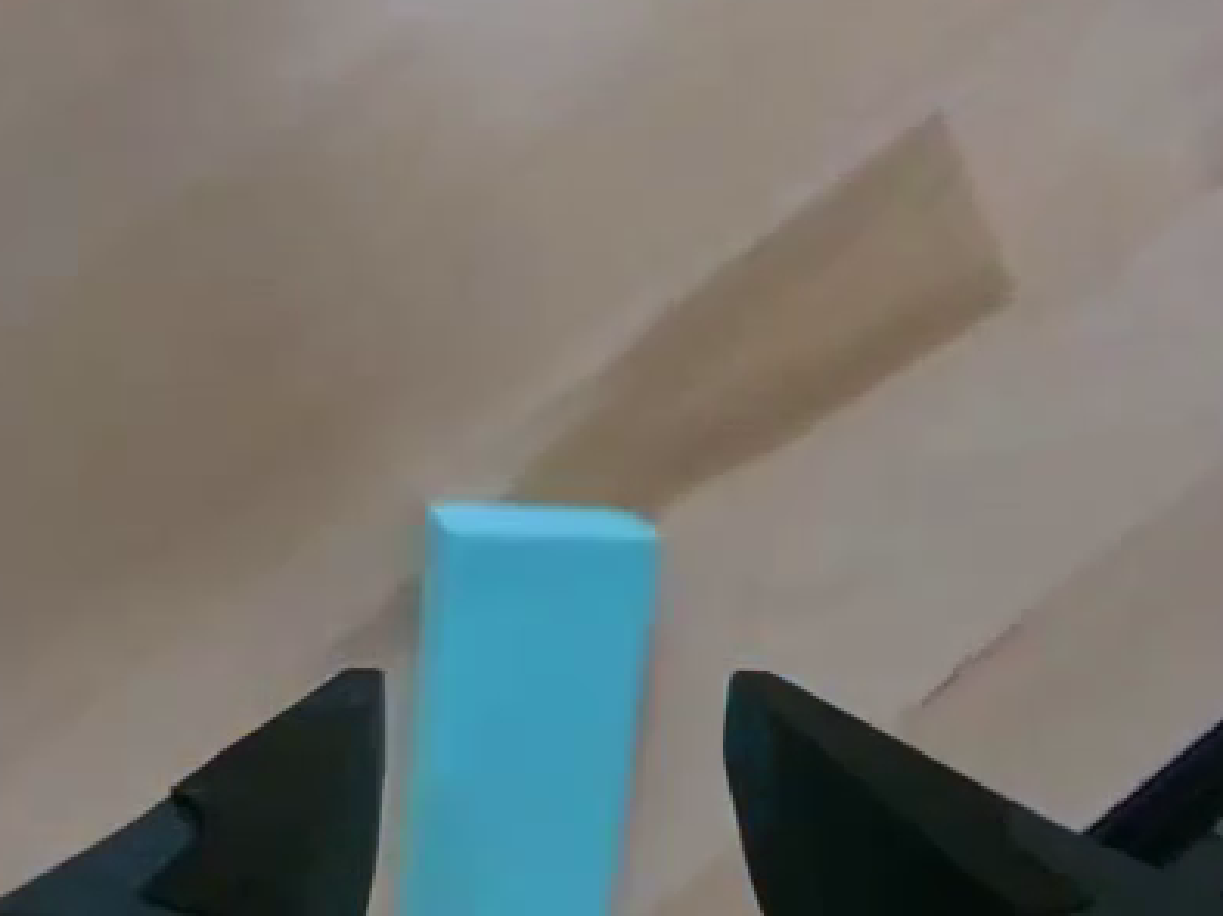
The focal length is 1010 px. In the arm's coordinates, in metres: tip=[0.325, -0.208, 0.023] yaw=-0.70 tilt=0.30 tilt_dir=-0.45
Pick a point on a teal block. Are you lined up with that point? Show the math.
Teal block: at (535, 718)
Going straight down, the gripper lands at: (505, 642)
Error right in the picture ≈ 0.004 m
Error up in the picture ≈ -0.011 m
Picture right, in the arm's axes = (cos(yaw), sin(yaw)) = (cos(-0.70), sin(-0.70)) = (0.765, -0.644)
Picture up, in the arm's axes = (-sin(yaw), cos(yaw)) = (0.644, 0.765)
Move = error right · picture right + error up · picture up = 0.004 · (0.765, -0.644) + (-0.011) · (0.644, 0.765) = (-0.004, -0.011) m
Target = tip + move = (0.325, -0.208) + (-0.004, -0.011) = (0.321, -0.219) m
Distance to move = √((-0.004)² + (-0.011)²) = 0.012 m
Lined up (within 0.02 m)? 0.012 < 0.02, so yes
